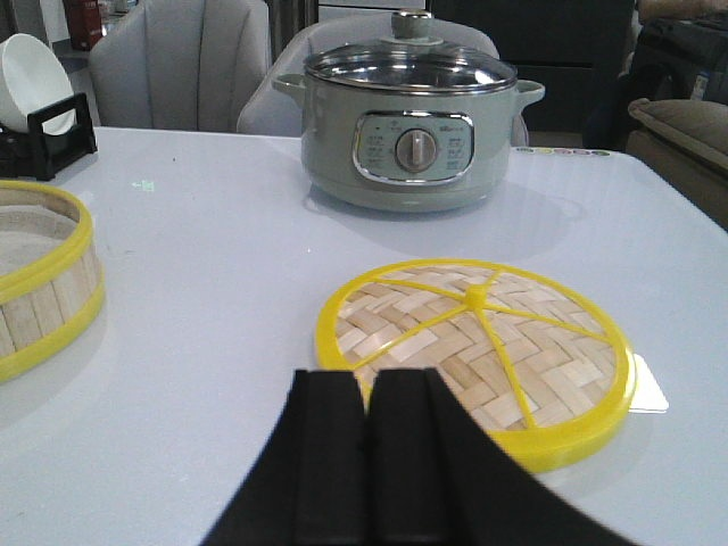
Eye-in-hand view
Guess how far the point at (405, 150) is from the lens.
Estimated at 54.5 cm.

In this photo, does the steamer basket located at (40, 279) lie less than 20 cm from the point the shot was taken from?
Nope.

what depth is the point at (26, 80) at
Around 68.2 cm.

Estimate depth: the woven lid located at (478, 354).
Approximately 35.1 cm.

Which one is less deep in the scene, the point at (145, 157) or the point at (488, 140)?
The point at (488, 140), I think.

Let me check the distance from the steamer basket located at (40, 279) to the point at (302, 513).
That's roughly 35.3 cm.

